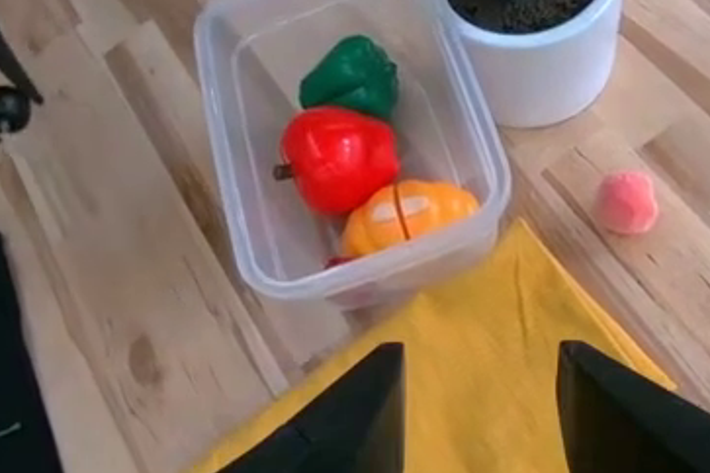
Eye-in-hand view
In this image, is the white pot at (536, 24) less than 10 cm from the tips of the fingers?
no

